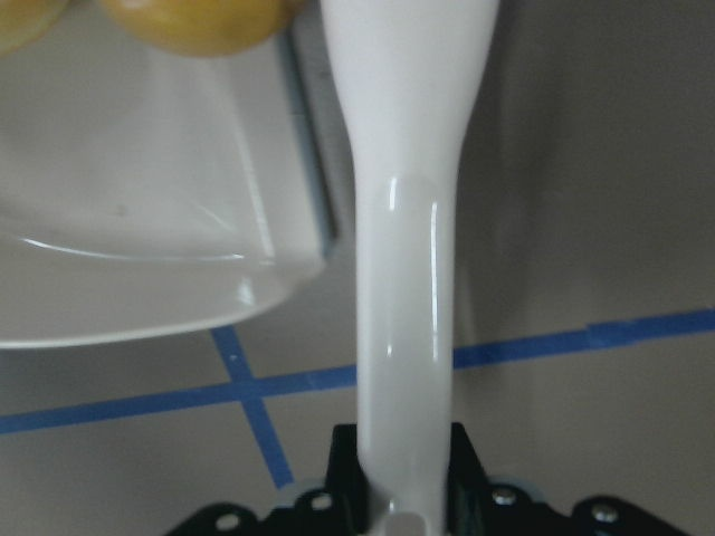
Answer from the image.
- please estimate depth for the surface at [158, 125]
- 17.5 centimeters
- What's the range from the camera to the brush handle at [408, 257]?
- 12.1 centimeters
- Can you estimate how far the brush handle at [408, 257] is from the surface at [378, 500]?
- 6.1 centimeters
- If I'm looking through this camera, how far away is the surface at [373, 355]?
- 12.5 centimeters
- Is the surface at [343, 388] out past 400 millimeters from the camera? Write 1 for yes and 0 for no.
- 0
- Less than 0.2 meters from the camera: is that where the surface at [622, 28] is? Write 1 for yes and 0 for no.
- 1
